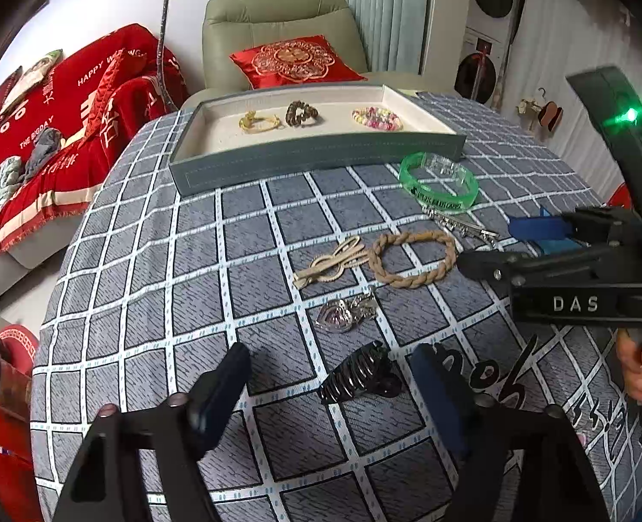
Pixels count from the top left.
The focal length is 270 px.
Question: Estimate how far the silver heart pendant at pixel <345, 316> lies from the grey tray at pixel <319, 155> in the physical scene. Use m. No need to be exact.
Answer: 0.15

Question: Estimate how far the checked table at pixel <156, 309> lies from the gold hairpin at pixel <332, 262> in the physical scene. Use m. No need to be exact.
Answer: 0.11

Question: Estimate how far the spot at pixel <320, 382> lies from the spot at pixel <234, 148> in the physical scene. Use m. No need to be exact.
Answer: 0.18

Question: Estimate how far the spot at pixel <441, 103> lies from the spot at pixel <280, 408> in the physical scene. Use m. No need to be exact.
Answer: 0.56

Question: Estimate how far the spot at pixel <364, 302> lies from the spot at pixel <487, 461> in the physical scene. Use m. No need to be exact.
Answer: 0.10

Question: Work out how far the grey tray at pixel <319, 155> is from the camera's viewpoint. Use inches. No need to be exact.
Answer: 8

